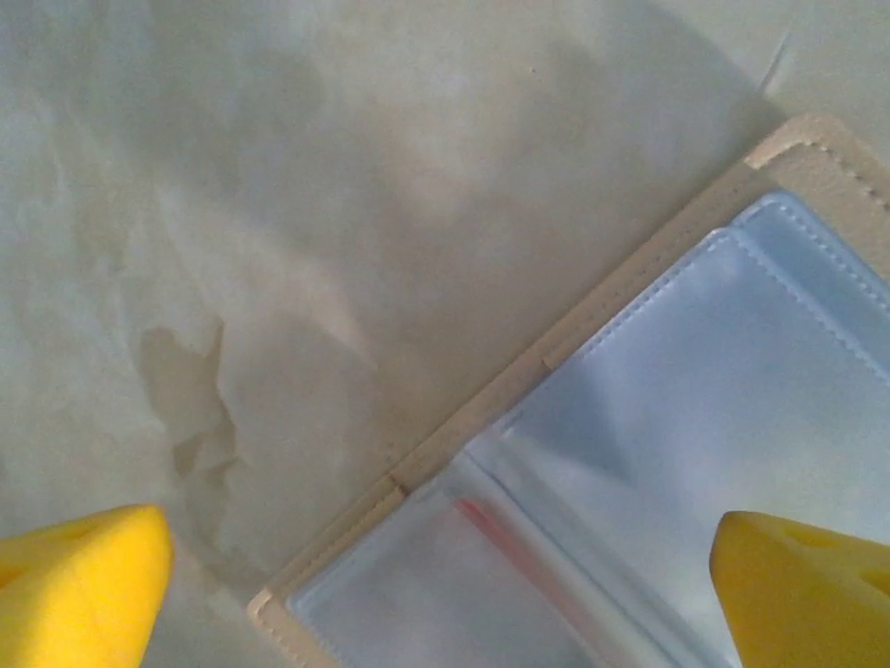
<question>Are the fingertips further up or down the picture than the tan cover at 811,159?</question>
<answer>In the picture, the fingertips appear further down.</answer>
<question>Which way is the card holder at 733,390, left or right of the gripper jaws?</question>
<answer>Hmm, right.</answer>
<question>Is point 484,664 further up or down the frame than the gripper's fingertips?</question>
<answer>In the frame, point 484,664 appears further down.</answer>
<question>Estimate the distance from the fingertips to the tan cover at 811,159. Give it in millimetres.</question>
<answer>Roughly 87 millimetres.</answer>
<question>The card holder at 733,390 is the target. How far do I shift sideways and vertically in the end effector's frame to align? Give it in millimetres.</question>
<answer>You'd move 51 millimetres to the right and 23 millimetres up.</answer>
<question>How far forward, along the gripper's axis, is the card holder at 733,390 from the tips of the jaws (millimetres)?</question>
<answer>The card holder at 733,390 is 12 millimetres ahead.</answer>
